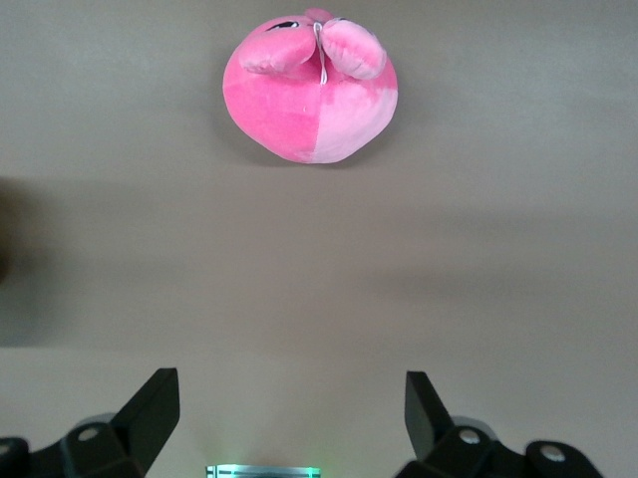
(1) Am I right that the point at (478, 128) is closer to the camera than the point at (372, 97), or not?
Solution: No.
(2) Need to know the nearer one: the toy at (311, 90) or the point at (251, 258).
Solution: The toy at (311, 90).
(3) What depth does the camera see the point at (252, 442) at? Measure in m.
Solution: 0.648 metres.
